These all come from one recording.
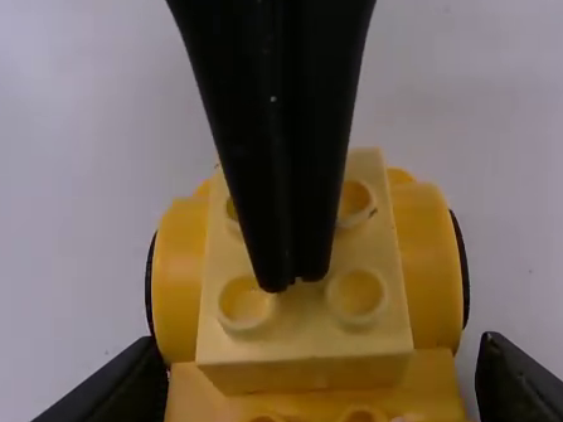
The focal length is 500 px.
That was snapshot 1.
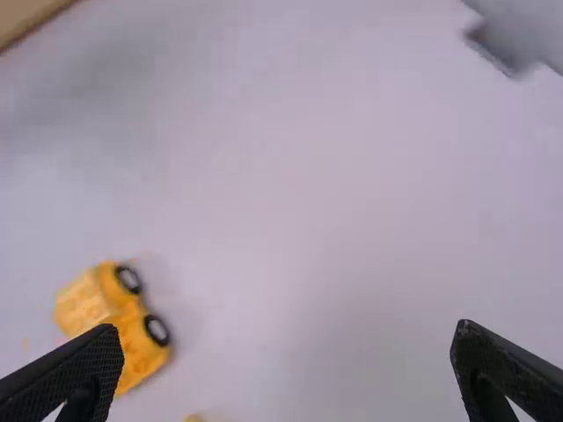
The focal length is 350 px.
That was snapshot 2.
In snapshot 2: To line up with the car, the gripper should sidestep left.
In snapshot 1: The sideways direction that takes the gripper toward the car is right.
